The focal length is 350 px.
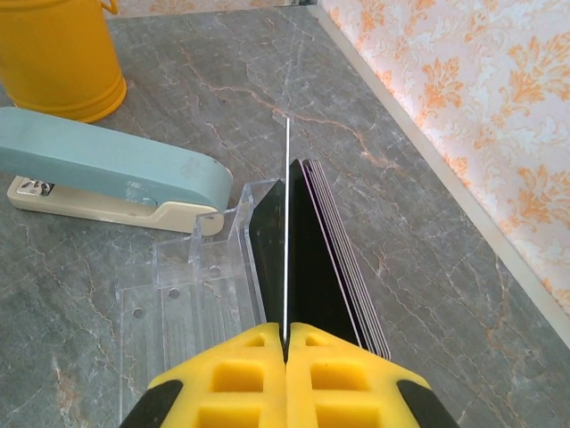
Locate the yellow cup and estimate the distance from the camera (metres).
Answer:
(57, 53), 0.249 metres

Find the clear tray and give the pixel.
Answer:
[196,277]

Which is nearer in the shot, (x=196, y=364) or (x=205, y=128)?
(x=196, y=364)

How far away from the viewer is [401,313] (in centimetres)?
24.0

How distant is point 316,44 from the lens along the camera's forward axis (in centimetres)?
41.5

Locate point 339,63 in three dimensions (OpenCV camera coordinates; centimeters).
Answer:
(6.3, -17.3, 39.8)

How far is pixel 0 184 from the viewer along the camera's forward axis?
0.257m

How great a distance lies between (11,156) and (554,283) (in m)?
0.395

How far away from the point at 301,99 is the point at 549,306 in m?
0.280

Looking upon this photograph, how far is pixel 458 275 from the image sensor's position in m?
0.263

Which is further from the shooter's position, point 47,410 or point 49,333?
point 49,333

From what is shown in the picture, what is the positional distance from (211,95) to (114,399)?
26.4 centimetres

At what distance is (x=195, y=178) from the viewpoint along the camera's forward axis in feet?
0.728

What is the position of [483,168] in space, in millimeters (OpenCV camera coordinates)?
(181, -41, 315)

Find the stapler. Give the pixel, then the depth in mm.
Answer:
(107,174), 209 mm

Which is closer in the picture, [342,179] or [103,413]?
[103,413]

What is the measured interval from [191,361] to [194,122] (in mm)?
278

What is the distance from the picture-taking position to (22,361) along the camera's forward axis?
0.197 m

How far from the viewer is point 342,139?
1.075 feet

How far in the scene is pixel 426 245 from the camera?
0.273 metres

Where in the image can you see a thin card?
[286,224]
